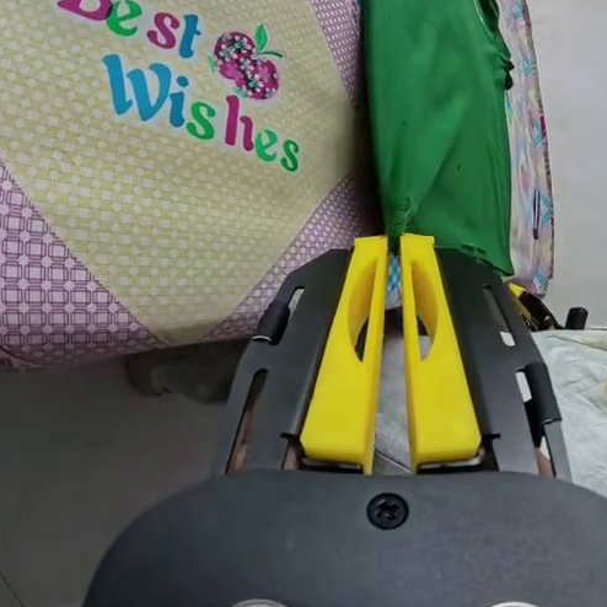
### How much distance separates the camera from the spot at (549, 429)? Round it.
About 6 cm from the camera.

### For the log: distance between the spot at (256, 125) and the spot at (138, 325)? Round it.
Roughly 9 cm.

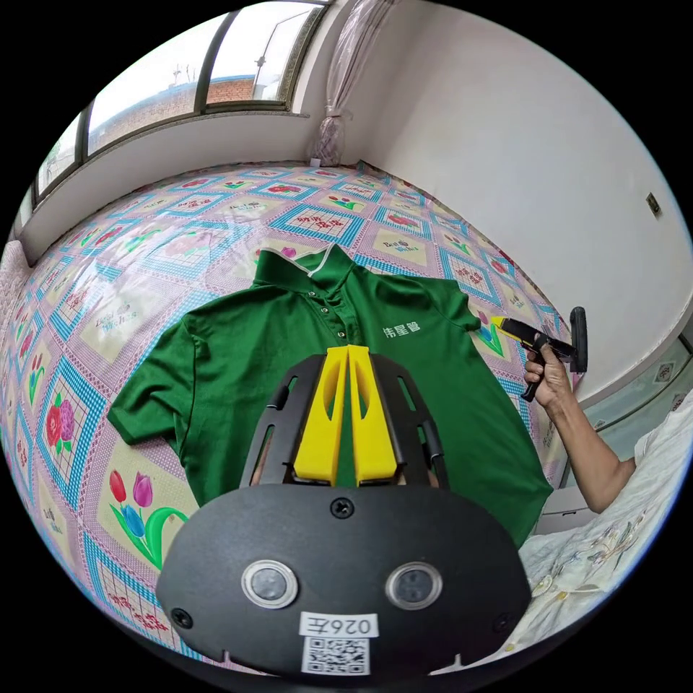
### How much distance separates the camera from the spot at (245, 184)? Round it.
About 60 cm from the camera.

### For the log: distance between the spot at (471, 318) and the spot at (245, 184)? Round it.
Roughly 97 cm.

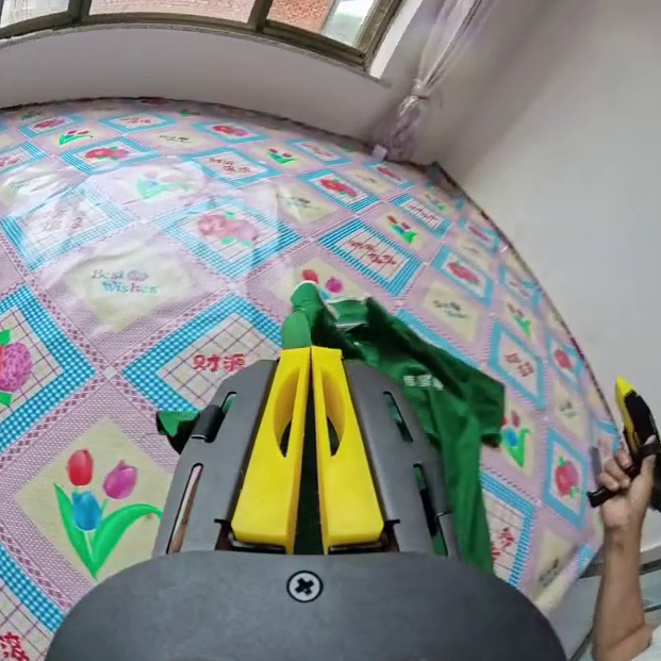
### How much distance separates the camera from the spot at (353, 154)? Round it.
About 123 cm from the camera.

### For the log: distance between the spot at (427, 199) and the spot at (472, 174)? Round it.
Roughly 46 cm.

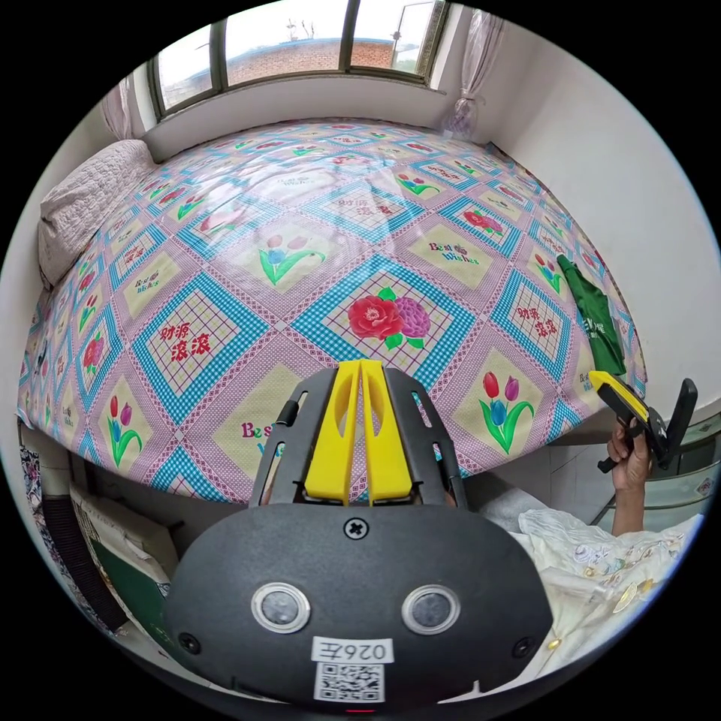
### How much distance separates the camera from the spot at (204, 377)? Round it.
About 28 cm from the camera.

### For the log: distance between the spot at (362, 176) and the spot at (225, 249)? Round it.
Roughly 46 cm.

